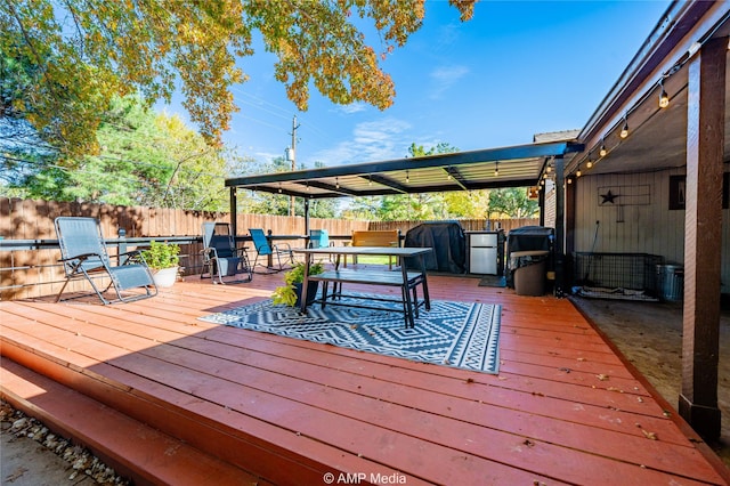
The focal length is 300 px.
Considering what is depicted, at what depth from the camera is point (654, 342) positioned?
279cm

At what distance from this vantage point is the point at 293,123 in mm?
17297

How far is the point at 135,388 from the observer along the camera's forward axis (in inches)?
65.7

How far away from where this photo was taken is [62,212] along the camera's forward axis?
4.92m

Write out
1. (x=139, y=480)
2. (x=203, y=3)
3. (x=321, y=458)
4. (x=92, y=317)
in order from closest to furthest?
(x=321, y=458) < (x=139, y=480) < (x=92, y=317) < (x=203, y=3)

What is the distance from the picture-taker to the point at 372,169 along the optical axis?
551 centimetres

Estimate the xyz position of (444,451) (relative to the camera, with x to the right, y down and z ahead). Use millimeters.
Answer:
(307, 805, 1168)

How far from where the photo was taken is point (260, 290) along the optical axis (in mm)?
4750

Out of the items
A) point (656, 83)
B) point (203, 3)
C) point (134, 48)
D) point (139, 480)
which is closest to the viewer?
point (139, 480)

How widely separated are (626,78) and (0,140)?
14.2 meters

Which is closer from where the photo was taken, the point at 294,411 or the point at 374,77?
the point at 294,411

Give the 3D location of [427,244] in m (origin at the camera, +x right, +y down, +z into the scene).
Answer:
(1.40, 0.04, 6.78)

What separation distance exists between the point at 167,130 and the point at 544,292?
1595 centimetres

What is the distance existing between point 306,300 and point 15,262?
14.9 ft

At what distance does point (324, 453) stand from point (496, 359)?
4.55 ft

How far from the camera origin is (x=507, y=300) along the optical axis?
3.98m

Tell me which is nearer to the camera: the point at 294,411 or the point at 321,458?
the point at 321,458

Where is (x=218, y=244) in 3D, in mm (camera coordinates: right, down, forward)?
(-2716, 32, 5594)

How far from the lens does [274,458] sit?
1.22 metres

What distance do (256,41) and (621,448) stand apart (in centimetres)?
637

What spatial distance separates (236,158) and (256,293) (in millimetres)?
14323

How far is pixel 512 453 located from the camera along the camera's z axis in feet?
3.81
